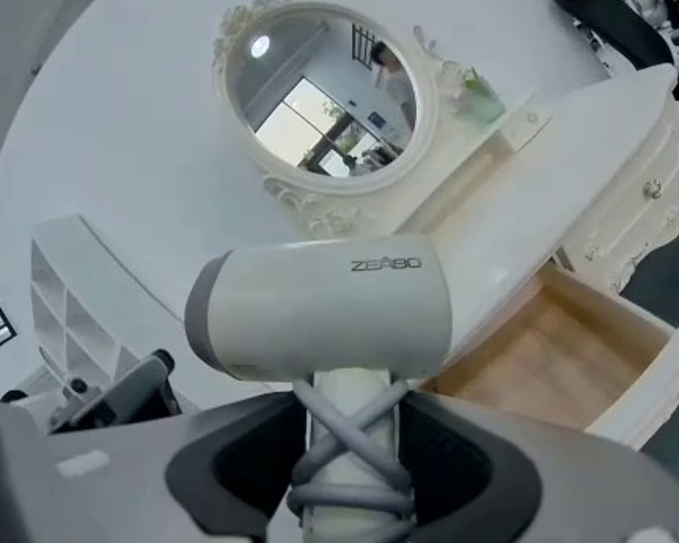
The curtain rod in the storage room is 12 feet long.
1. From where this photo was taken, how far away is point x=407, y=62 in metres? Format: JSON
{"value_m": 0.489}
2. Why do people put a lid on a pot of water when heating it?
The lid traps heat, so the water boils sooner.
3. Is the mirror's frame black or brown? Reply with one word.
White
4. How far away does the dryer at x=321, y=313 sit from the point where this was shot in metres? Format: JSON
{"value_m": 0.095}
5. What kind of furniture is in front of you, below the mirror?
A white dressing table
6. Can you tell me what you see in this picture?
A pale hair dryer with its cord wrapped around the handle is held in a gripper in front of a white vanity with an oval mirror and an open drawer.
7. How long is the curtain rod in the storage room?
12 feet
